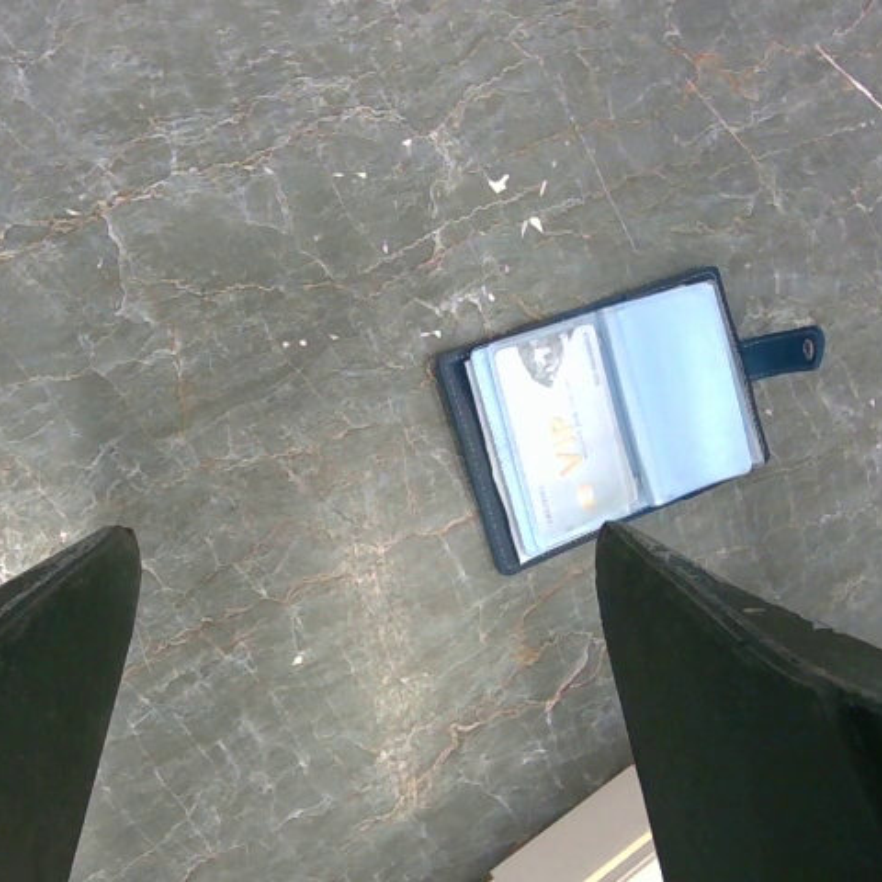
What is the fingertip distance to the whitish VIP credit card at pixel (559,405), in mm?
227 mm
